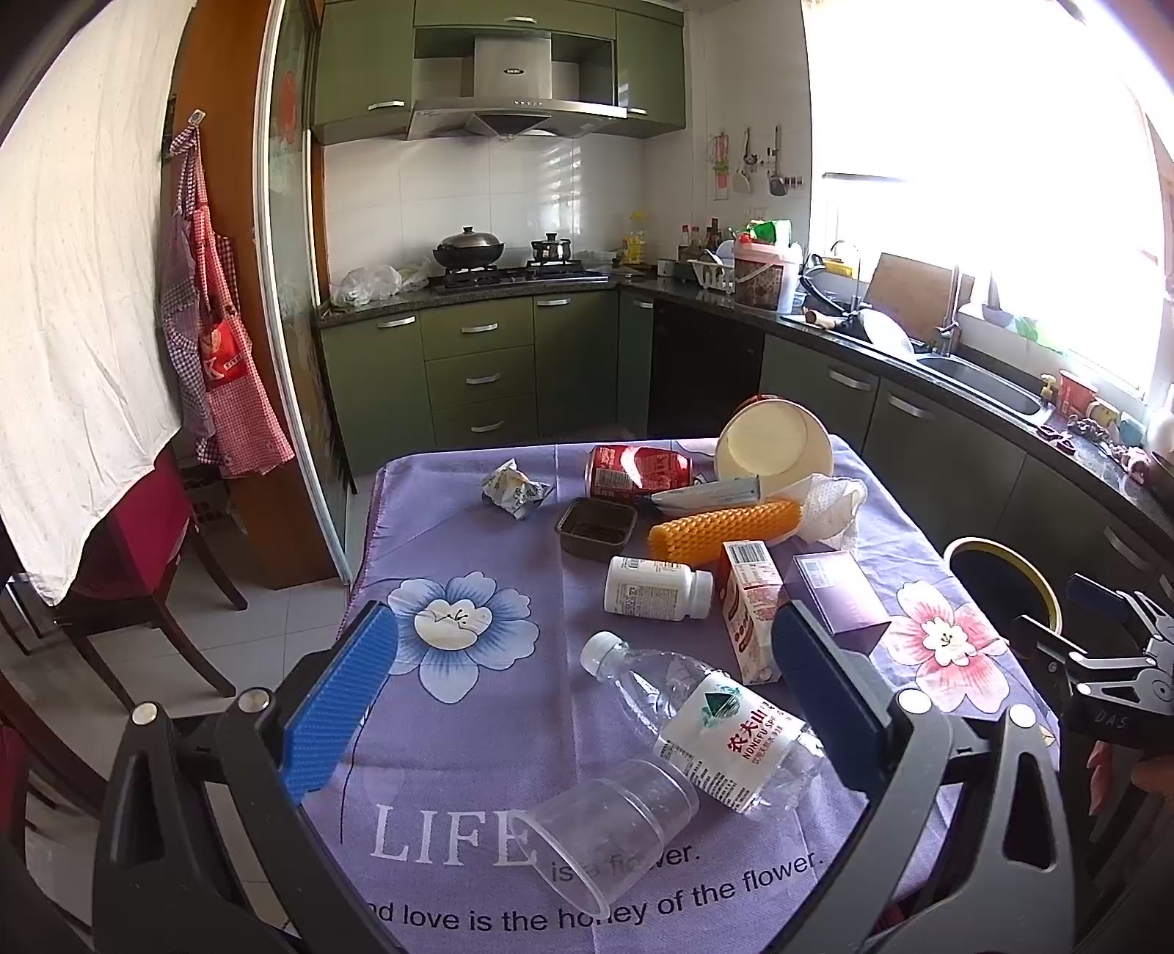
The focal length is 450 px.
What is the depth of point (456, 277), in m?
1.80
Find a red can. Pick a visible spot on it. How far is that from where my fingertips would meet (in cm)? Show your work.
Where the fingertips would meet: pixel (581, 598), depth ~ 13.1 cm
Red can: pixel (621, 472), depth ~ 46.4 cm
Ahead = object depth - fingertip depth = 46.4 - 13.1 = 33.3 cm
Right of the fingertips ~ 4.0 cm
Down from the fingertips ~ -4.4 cm
Total distance = sqrt(ahead**2 + right**2 + down**2) = sqrt(33.3**2 + 4.0**2 + (-4.4)**2) = 33.8 cm
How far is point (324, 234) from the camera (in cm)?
162.7
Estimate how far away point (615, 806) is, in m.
0.18
